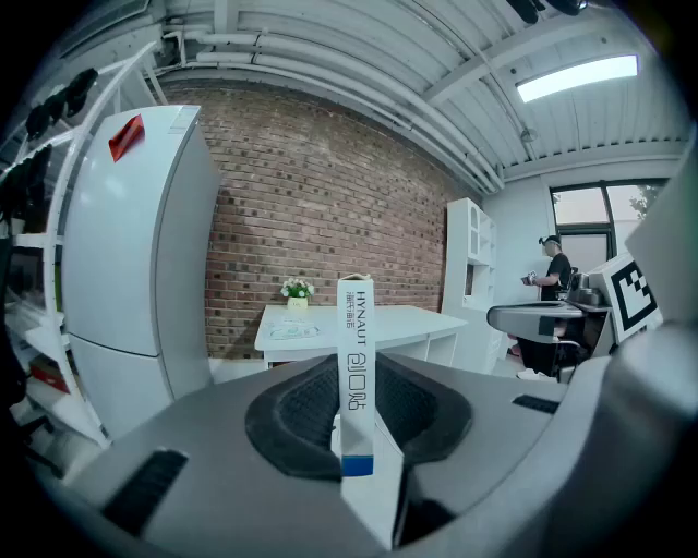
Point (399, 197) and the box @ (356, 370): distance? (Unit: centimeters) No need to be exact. 155
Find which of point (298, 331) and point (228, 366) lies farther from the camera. point (228, 366)
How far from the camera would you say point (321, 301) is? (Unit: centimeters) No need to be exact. 112
